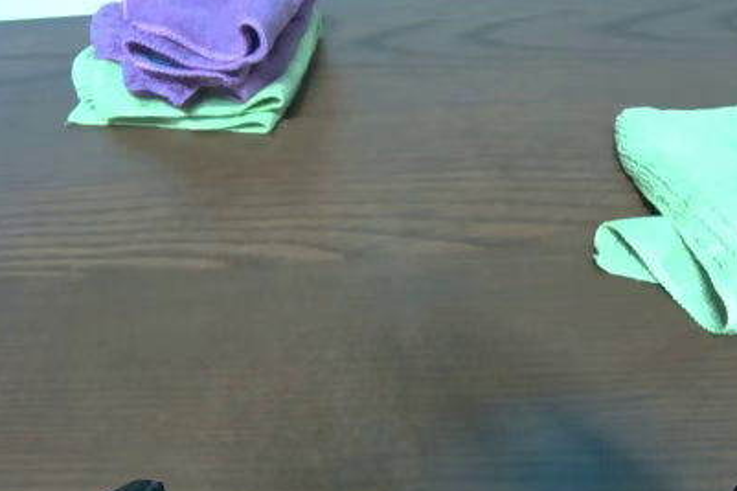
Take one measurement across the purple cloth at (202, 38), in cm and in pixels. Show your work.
Actual size ≈ 13.5 cm
Edges: (92, 38), (300, 38)
Size in the image = 300 - 92 = 208 px
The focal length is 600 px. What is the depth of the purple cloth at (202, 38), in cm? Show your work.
Distance = focal length × actual size / size in the image = 600 × 13.5 / 208 = 38.9 cm
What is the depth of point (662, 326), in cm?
27.9
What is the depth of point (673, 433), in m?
0.242
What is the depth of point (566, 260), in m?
0.310
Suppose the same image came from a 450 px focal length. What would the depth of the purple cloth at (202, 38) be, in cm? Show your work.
Distance = focal length × actual size / size in the image = 450 × 13.5 / 208 = 29.2 cm
